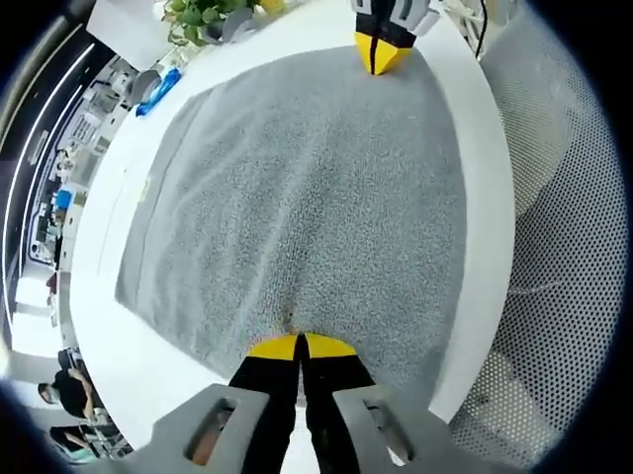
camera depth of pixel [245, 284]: 0.14 m
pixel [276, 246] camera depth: 0.14 m
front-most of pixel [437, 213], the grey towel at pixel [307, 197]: Pixel [437, 213]
